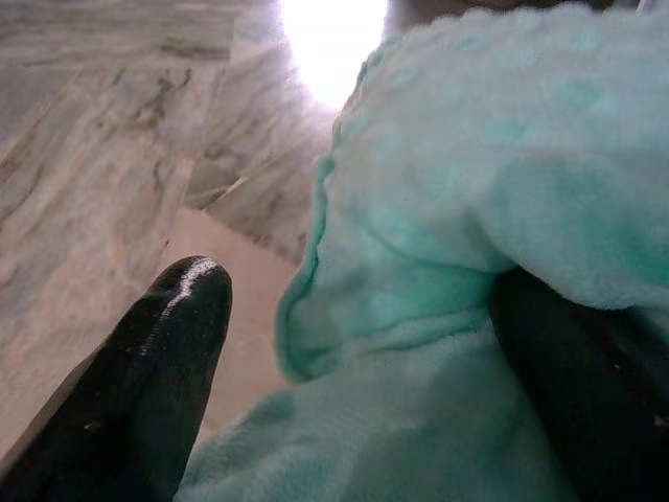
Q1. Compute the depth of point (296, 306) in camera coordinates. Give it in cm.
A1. 12.3 cm

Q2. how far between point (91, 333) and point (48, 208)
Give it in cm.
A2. 26.5 cm

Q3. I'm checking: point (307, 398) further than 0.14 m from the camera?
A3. Nope

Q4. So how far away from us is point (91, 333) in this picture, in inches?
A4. 19.9 in

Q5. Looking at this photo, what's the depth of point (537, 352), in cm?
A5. 7.8 cm

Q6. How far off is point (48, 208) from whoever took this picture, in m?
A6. 0.651 m

